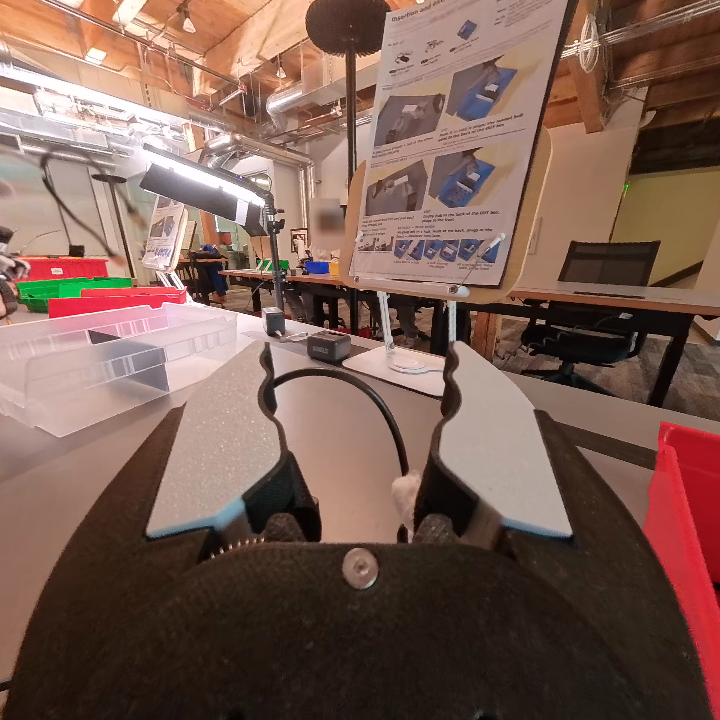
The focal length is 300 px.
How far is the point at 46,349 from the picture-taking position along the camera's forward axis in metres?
0.479

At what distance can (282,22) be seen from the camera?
3.208 m

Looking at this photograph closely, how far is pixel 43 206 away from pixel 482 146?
735.6cm

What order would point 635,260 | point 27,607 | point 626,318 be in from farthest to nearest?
point 635,260
point 626,318
point 27,607

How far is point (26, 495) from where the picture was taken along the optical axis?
0.272 meters

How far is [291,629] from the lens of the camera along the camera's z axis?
0.043 m

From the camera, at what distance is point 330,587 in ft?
0.156

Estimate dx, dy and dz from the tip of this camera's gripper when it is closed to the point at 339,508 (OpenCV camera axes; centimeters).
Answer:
(-1.8, 13.8, 11.9)

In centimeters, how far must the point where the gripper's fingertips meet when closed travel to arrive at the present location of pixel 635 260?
238.5

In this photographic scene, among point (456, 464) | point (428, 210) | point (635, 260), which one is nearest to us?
point (456, 464)

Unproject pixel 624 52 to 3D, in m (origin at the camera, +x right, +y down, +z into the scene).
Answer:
(3.446, -4.009, 3.941)

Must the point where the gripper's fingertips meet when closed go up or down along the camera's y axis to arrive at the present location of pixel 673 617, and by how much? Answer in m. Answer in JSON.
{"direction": "down", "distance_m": 0.049}

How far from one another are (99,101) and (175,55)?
3.453 feet

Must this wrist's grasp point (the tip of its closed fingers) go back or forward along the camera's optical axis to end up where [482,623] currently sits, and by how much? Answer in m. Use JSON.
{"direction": "back", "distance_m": 0.101}

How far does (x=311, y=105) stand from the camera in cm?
430.1

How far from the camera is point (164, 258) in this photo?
1101 mm

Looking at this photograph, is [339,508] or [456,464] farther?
[339,508]

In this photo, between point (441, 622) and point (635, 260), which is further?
point (635, 260)

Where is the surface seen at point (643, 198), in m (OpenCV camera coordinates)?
(4.643, -2.652, 4.951)

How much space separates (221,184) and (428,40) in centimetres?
56.7

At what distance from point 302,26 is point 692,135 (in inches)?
235.14

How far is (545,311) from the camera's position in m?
1.531

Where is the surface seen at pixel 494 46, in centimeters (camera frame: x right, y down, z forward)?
(18.4, -42.9, 41.4)

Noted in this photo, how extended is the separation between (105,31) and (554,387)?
5.745 meters

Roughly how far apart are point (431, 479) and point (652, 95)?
762.1cm

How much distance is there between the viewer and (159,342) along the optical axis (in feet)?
1.396

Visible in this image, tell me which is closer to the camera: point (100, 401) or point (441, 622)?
point (441, 622)
